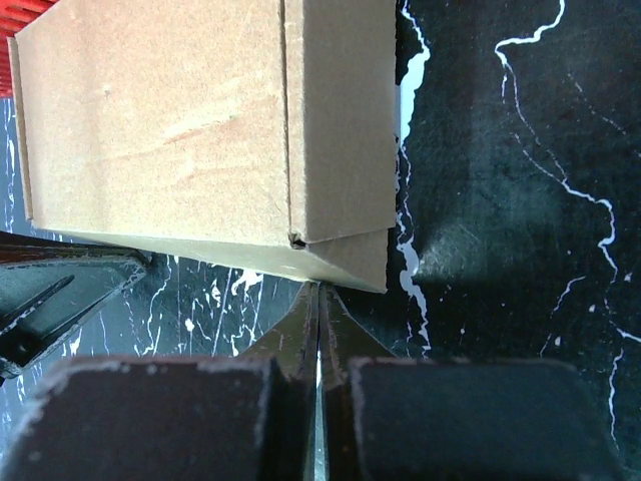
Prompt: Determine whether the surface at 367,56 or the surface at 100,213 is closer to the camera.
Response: That would be the surface at 367,56.

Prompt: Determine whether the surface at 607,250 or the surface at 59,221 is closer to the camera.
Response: That would be the surface at 607,250.

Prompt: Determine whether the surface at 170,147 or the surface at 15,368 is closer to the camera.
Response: That would be the surface at 170,147.

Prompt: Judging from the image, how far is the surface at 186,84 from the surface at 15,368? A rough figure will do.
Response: ~18 centimeters

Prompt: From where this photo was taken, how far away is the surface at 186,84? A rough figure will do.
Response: Depth: 11 centimeters.

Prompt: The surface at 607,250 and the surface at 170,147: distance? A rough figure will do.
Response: 13 centimeters

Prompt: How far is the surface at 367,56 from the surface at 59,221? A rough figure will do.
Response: Around 15 centimeters.

